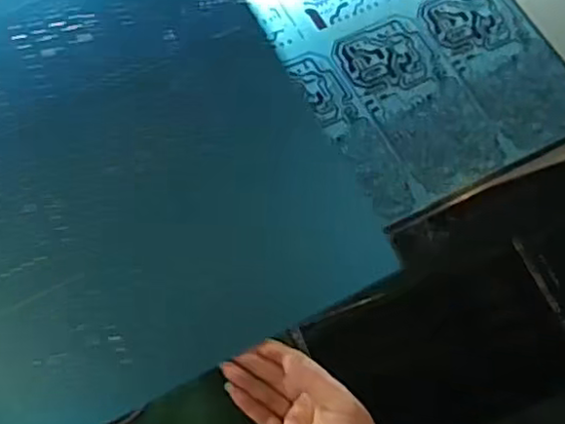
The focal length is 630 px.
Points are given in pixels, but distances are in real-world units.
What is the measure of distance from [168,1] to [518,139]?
456 mm

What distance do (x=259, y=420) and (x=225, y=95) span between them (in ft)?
0.942

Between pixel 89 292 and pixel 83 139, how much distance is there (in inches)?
5.37

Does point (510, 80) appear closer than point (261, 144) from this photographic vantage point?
No

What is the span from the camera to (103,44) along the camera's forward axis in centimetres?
57.2

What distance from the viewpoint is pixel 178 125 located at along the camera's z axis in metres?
0.557

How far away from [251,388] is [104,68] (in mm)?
317

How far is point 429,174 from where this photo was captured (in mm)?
792

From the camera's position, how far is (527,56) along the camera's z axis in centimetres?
87.4

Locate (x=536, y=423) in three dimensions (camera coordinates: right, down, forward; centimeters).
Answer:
(48.7, 42.3, 140.1)

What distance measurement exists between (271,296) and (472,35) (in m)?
0.487

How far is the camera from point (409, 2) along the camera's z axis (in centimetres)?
86.4

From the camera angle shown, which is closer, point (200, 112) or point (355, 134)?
point (200, 112)

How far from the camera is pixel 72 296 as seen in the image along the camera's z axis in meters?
0.533

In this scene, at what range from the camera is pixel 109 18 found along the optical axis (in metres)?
0.585

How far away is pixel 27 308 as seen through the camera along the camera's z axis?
521 millimetres

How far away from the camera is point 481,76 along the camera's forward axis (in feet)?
2.769

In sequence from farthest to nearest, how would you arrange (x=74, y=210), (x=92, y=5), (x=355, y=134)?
(x=355, y=134) > (x=92, y=5) > (x=74, y=210)

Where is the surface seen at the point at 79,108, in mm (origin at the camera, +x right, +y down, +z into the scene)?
(-182, -93, 541)

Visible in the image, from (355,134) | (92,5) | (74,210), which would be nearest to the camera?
(74,210)

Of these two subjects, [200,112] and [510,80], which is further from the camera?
[510,80]

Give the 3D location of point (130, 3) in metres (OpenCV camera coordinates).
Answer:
(-0.149, -0.203, 0.596)

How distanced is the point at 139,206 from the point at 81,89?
12.0 cm
